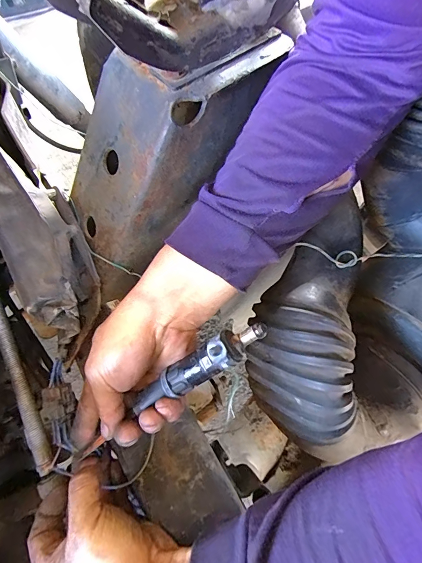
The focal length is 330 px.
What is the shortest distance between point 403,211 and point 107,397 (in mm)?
381

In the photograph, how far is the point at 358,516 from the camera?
223 millimetres

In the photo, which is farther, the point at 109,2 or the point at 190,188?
the point at 190,188

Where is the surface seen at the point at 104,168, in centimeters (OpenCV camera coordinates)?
(-10.5, -11.2, 30.8)

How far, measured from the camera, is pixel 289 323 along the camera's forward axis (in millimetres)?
351

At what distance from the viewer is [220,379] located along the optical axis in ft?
1.91

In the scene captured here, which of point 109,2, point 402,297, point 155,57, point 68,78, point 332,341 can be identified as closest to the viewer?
point 109,2

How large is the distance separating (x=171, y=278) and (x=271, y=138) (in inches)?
5.28

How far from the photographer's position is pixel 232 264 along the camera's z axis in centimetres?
26.5

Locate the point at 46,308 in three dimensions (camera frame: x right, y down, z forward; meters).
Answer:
(-0.156, 0.023, 0.312)

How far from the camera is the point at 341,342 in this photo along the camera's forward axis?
334 millimetres

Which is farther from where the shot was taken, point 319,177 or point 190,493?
point 190,493

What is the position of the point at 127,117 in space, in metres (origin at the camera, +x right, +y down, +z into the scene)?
(-0.072, -0.142, 0.267)

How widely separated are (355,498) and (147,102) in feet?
1.01

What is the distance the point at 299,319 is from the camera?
13.64 inches

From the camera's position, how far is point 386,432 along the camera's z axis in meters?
0.39

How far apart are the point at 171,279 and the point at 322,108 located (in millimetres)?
173

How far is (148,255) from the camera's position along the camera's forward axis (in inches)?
14.07

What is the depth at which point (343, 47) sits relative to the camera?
0.729 feet

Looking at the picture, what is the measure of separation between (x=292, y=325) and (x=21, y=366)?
30.2 cm

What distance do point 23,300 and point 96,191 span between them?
0.12m

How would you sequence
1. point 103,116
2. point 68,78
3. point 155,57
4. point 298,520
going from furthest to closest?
1. point 68,78
2. point 103,116
3. point 298,520
4. point 155,57

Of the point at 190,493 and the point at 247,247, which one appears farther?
the point at 190,493
